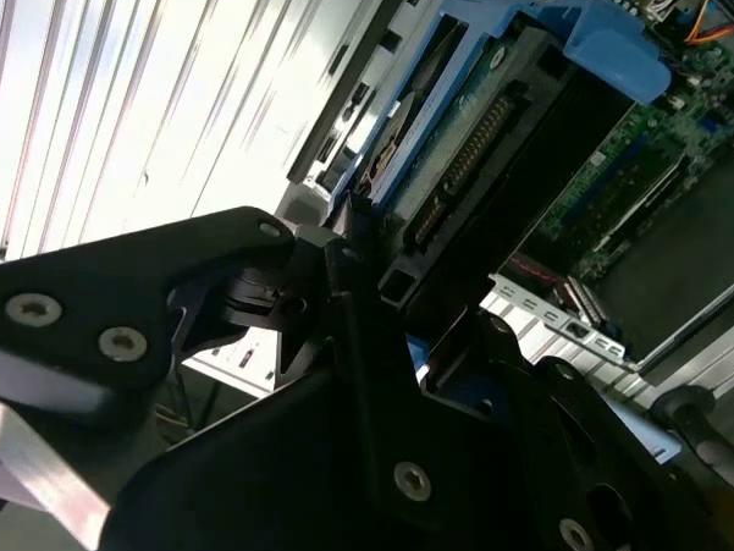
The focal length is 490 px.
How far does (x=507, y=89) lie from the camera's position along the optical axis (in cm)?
10.7

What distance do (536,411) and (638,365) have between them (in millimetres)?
385

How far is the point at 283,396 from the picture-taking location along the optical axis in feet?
0.251

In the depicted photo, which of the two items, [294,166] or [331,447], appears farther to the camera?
[294,166]

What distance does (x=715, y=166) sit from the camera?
0.467 metres

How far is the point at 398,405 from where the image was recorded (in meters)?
0.076

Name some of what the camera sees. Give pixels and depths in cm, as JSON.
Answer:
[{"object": "disk", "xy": [494, 119], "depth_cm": 11.0}]

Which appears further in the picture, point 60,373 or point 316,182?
point 316,182

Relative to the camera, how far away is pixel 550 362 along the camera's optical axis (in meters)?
0.121

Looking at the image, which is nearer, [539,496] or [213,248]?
[539,496]

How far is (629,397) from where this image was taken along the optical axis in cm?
66.1

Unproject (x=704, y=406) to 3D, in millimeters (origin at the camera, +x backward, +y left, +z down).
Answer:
(-650, -459, 178)

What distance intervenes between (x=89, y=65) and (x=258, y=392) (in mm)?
447

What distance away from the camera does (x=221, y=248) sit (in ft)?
0.315

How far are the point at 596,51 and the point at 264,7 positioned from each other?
1.369ft

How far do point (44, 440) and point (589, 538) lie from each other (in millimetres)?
75

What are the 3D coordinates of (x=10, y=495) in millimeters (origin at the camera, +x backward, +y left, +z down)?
(-73, 54, 33)

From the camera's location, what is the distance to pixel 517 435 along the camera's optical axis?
8.3 centimetres
